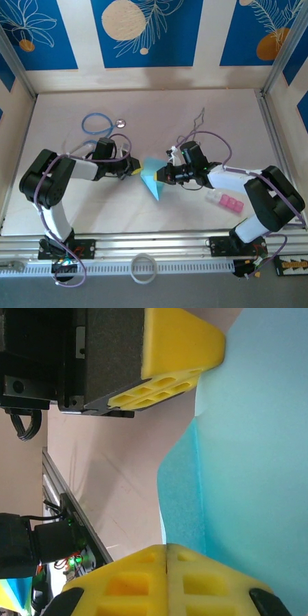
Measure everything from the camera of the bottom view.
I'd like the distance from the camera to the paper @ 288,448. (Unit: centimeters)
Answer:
Depth: 12.0 cm.
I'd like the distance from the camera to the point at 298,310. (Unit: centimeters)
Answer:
Depth: 11.8 cm.
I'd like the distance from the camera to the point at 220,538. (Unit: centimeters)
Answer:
Depth: 14.8 cm.
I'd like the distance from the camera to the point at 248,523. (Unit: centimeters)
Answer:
Depth: 13.6 cm.
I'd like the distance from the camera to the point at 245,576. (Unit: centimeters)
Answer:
Depth: 6.8 cm.
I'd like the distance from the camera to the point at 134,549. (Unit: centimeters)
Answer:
Depth: 28.7 cm.
